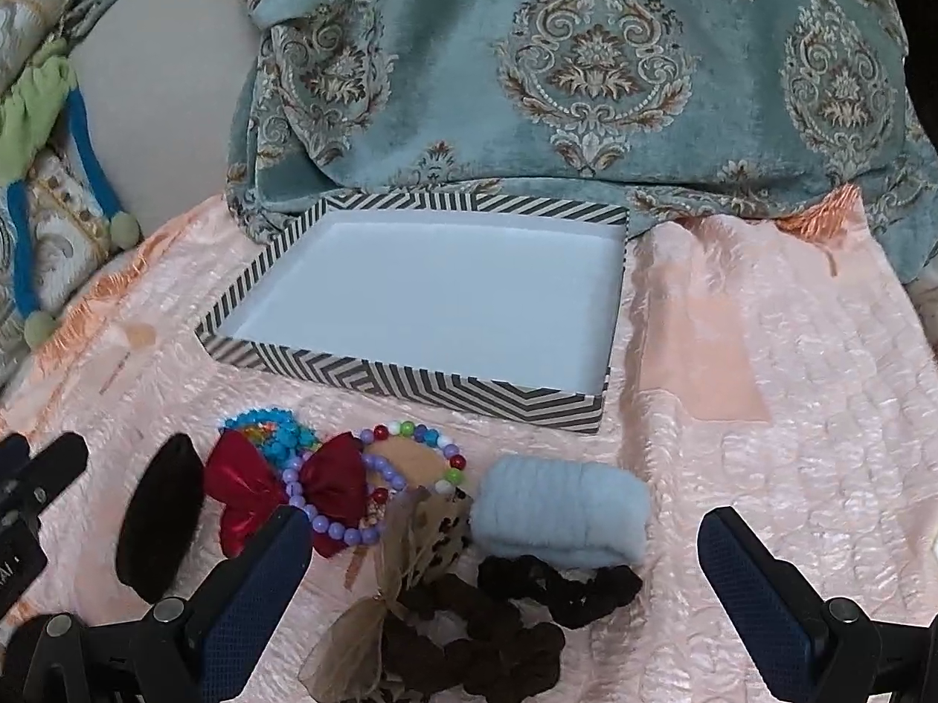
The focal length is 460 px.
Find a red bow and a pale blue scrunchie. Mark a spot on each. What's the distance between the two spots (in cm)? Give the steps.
Red bow: pixel (239, 478), depth: about 23.5 cm
Pale blue scrunchie: pixel (561, 512), depth: about 19.8 cm
Gap in the image plane: about 18.1 cm
Depth gap = 23.5 - 19.8 = 3.7 cm
Distance = sqrt(gap in the image plane^2 + depth gap^2) = sqrt(18.1^2 + 3.7^2) = 18.5 cm
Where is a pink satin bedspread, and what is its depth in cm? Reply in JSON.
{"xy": [776, 385], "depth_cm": 28.2}
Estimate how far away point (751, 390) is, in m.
0.282
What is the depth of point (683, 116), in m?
0.399
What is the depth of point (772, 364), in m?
0.298
